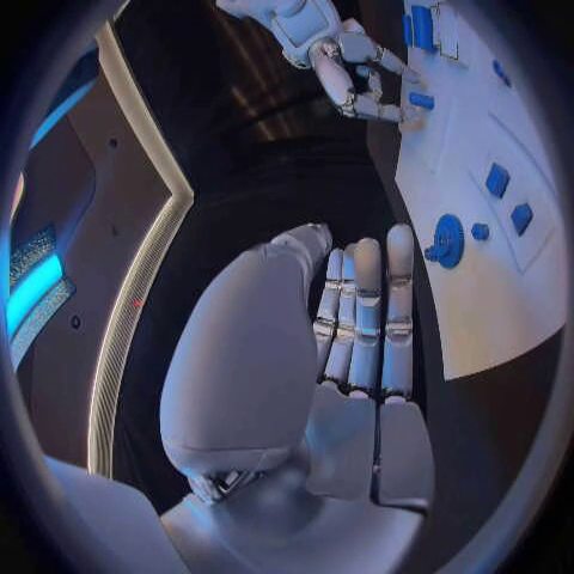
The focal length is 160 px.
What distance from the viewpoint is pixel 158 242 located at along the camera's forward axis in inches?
44.38

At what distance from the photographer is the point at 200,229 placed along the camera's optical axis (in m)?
1.121

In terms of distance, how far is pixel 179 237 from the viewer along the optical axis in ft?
3.940

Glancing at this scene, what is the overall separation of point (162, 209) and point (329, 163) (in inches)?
58.09

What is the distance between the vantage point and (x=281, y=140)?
0.944m

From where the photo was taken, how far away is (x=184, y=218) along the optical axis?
132.4cm

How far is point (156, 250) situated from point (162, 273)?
0.610 feet

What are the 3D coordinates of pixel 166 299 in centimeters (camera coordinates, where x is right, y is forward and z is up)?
(-85.5, 95.0, -7.2)

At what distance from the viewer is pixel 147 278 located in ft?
3.373

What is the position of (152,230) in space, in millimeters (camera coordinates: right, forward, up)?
(-1198, 1099, 396)

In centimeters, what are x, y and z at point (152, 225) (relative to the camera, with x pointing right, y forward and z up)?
(-122.0, 111.4, 43.8)

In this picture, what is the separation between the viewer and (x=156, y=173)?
1.176m

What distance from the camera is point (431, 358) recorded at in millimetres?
229

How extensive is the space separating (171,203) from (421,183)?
5.864 ft

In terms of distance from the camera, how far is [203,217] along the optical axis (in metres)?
1.176

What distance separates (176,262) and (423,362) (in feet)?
4.692
